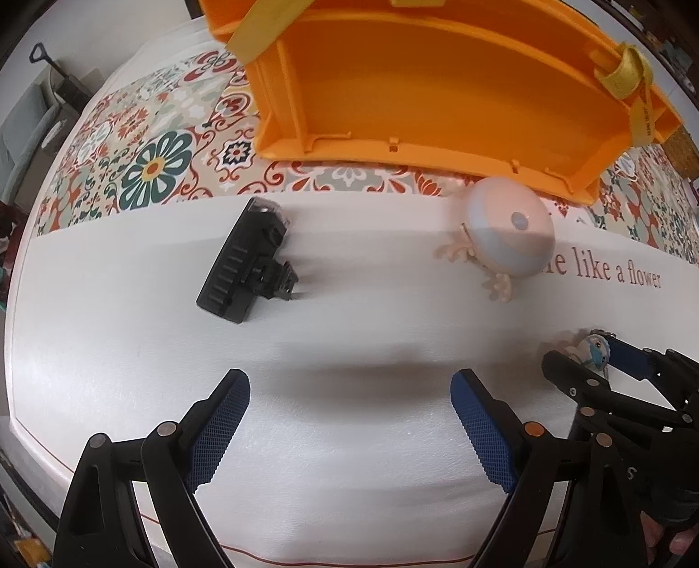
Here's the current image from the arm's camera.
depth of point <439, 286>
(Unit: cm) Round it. 16
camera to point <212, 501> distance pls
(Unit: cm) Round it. 13
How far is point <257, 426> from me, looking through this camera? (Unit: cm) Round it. 14
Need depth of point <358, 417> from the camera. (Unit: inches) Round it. 6
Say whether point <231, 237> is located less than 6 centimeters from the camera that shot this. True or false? false
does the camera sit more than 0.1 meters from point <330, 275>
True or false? true
